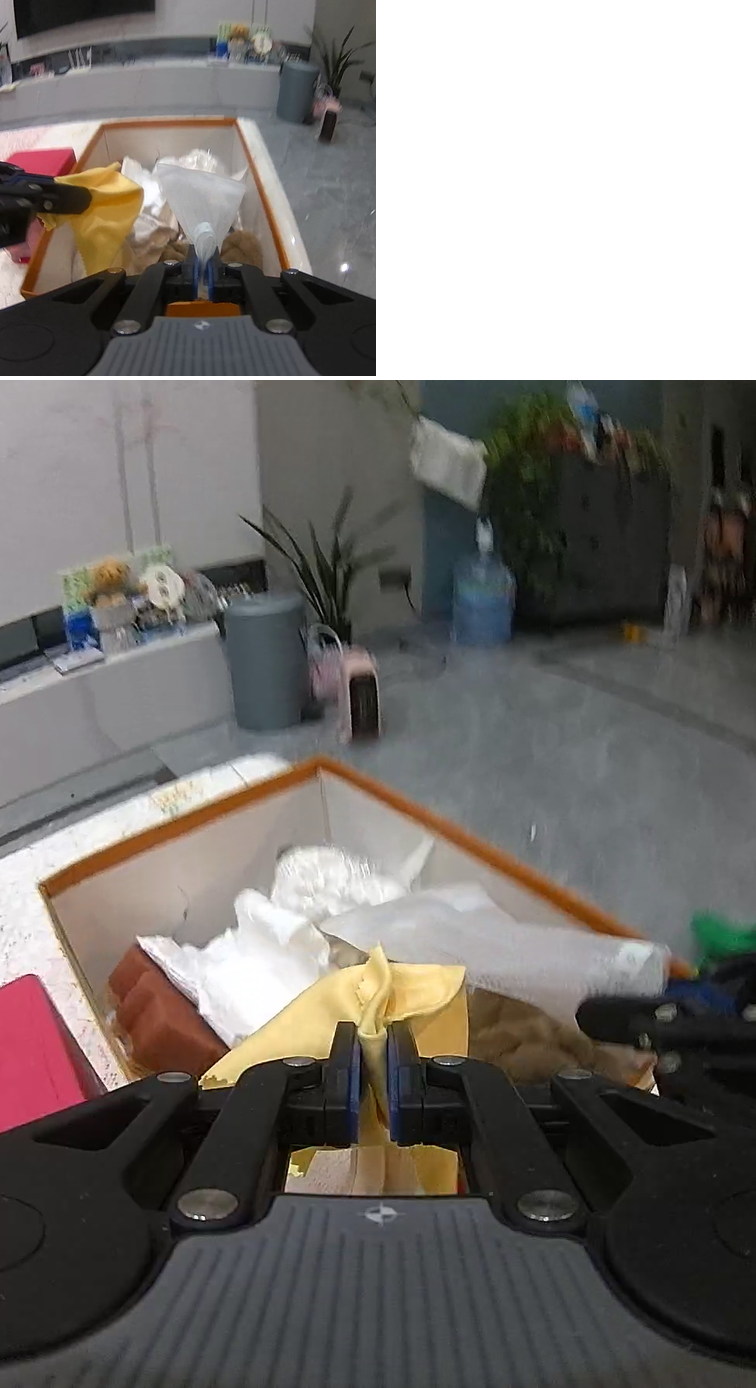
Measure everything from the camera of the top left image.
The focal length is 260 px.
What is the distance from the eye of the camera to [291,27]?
1546mm

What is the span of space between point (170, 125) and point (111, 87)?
59.47 inches

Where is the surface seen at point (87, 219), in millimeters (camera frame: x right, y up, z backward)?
(-64, -20, -155)

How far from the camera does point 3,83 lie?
5.797ft

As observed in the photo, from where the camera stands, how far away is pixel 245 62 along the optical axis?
1626 mm

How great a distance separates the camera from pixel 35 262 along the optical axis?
0.189 meters

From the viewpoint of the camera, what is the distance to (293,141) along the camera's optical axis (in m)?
1.376

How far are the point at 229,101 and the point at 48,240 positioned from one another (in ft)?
5.526

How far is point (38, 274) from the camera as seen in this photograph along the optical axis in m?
0.188

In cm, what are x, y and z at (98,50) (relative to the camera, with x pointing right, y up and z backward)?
(-70.0, 105.5, -172.0)

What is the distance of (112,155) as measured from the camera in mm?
401

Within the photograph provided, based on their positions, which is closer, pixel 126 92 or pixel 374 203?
pixel 374 203

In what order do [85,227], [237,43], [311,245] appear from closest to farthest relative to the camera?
[85,227] < [311,245] < [237,43]

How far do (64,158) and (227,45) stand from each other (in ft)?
5.652

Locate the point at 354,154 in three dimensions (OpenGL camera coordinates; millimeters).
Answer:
(955, 198, -1272)

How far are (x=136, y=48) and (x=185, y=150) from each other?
5.581 feet

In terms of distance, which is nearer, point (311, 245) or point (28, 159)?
point (28, 159)

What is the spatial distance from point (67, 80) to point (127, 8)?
66.3 cm

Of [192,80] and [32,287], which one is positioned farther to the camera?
[192,80]

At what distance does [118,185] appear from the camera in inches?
6.42

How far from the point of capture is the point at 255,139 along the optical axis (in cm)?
56.1

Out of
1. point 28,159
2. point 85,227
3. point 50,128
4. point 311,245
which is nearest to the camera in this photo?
point 85,227

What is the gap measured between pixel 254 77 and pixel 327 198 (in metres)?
0.988
